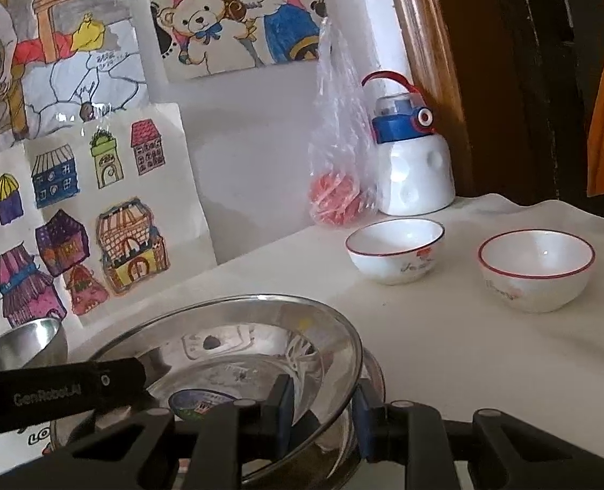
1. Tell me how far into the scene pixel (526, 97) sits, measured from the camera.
About 60.8 cm.
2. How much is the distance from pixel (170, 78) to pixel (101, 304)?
Best guess: 28.9 cm.
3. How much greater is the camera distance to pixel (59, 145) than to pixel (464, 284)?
Approximately 8.5 cm.
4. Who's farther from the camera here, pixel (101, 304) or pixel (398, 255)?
Pixel (101, 304) is more distant.
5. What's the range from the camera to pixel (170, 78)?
Somewhere near 44.8 cm.
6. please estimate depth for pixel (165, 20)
The camera is 42.9 cm from pixel (165, 20).
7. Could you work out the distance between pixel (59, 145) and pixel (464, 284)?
Somewhere around 44.8 cm.
